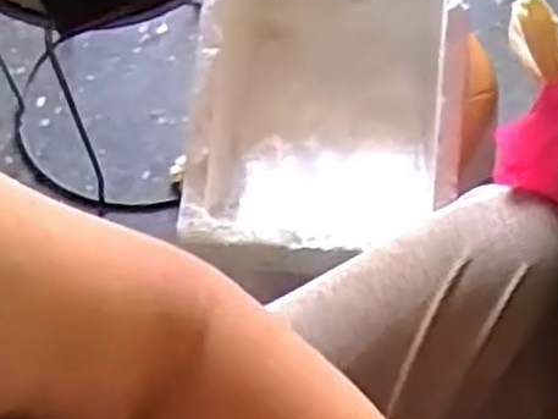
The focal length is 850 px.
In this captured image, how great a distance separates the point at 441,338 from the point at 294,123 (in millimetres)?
360

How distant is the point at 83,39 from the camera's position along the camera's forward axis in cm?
114.0

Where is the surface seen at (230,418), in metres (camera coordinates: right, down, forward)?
(-0.016, 0.071, 0.300)

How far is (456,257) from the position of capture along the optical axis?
1.520ft

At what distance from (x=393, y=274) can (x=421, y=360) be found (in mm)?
49

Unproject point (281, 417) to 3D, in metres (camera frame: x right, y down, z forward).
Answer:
(0.001, 0.071, 0.301)

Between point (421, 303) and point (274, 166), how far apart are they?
296 millimetres

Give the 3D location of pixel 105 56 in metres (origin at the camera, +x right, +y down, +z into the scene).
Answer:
(-0.227, -0.202, 1.139)

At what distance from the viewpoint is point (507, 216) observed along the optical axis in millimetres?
473

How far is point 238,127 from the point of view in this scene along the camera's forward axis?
0.778 metres

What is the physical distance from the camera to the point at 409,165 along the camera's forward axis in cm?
70.4

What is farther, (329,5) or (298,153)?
(329,5)

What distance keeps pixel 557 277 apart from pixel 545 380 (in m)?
0.067

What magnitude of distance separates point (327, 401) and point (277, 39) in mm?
563

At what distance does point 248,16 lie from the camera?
0.821 metres

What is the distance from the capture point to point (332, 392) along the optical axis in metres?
0.310

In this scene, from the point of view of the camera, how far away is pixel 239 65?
803 mm

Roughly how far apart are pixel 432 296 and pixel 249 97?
0.385 meters

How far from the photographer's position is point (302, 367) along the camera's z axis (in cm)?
30.7
